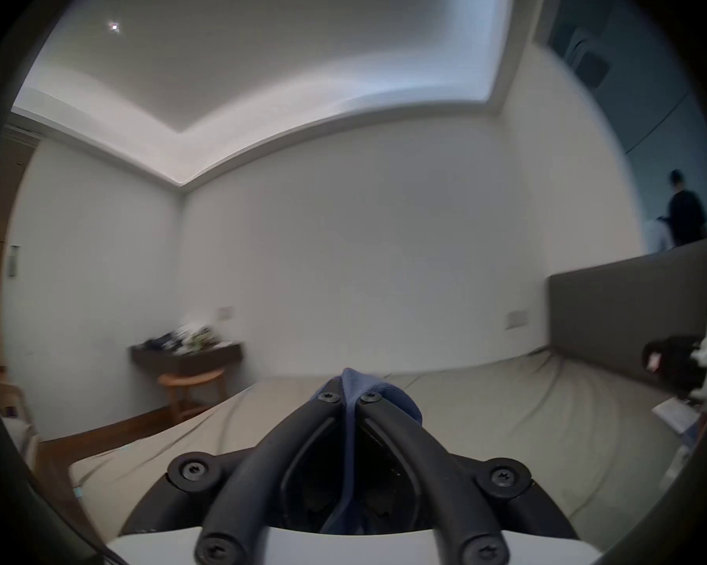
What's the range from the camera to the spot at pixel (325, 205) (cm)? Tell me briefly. Looking through the camera, the spot at pixel (325, 205) is about 151.9 cm away.
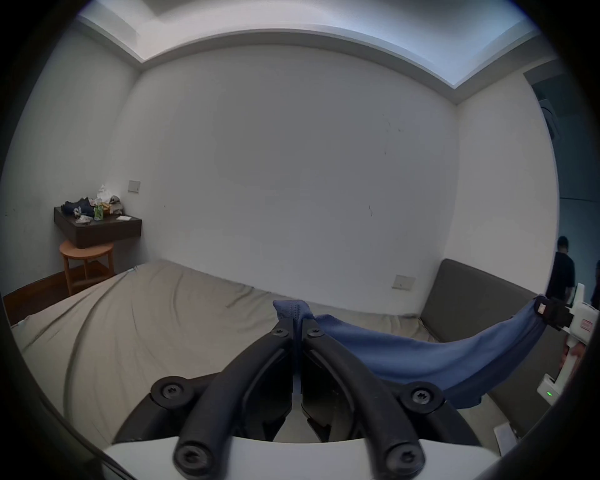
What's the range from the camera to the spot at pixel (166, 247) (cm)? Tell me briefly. Looking through the camera, the spot at pixel (166, 247) is about 105.6 cm away.
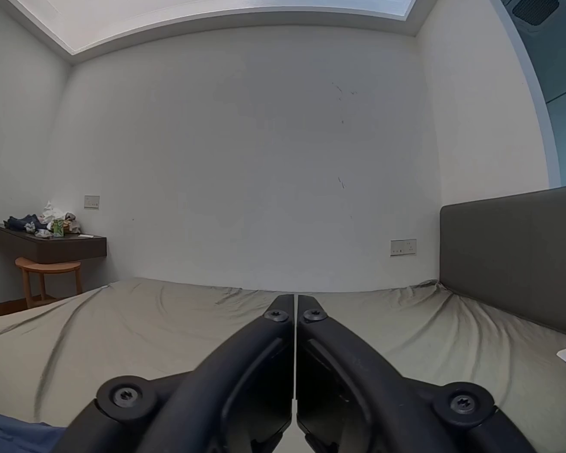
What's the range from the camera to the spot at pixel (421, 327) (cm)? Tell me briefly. Looking through the camera, the spot at pixel (421, 327) is about 80.6 cm away.
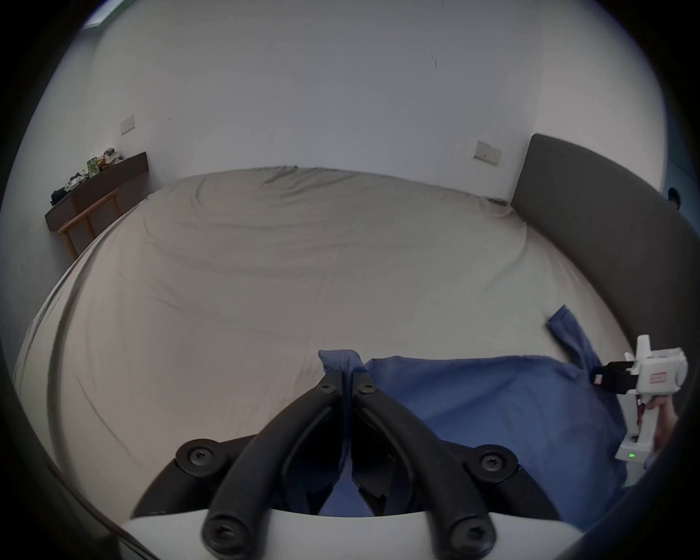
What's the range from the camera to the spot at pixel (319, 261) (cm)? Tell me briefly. Looking through the camera, the spot at pixel (319, 261) is about 35.5 cm away.
